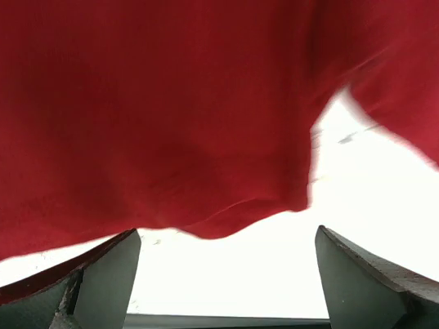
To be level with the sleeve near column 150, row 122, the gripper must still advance 2.1 cm.
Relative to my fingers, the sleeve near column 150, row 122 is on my left.
